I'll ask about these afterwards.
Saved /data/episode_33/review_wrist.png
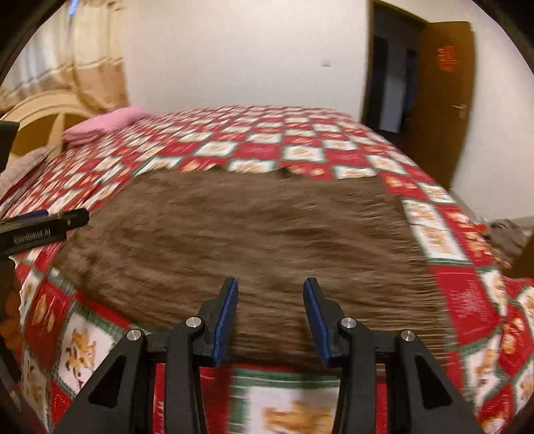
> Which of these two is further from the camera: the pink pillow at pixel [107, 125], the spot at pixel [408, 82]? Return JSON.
{"estimate": "spot at pixel [408, 82]"}
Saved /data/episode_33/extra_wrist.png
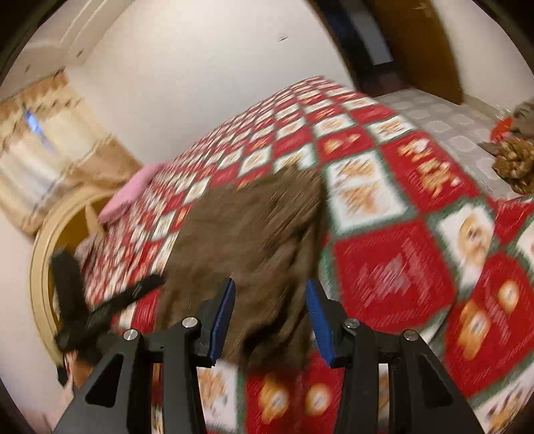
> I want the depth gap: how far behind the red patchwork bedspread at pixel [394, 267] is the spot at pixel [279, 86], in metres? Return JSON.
{"estimate_m": 1.548}
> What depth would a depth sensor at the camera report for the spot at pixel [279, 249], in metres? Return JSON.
{"estimate_m": 0.204}
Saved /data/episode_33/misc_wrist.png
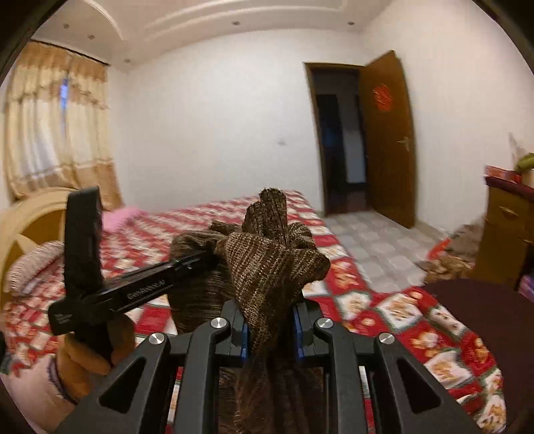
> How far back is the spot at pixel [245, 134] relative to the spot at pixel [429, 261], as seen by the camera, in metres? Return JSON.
{"estimate_m": 0.982}
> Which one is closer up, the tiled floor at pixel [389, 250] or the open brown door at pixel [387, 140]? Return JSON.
{"estimate": "tiled floor"}
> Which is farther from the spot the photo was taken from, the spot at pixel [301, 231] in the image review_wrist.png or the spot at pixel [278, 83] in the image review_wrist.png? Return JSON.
{"estimate": "spot at pixel [278, 83] in the image review_wrist.png"}
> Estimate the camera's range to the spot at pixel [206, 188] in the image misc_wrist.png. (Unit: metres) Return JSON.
{"estimate_m": 2.309}
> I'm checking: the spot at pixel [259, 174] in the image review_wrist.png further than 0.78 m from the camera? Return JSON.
{"estimate": false}
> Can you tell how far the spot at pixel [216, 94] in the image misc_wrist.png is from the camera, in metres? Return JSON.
{"estimate_m": 1.981}
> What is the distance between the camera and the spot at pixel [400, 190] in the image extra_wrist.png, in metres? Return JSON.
{"estimate_m": 0.188}
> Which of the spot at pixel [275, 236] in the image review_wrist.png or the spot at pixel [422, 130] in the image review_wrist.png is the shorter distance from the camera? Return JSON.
{"estimate": "spot at pixel [275, 236] in the image review_wrist.png"}
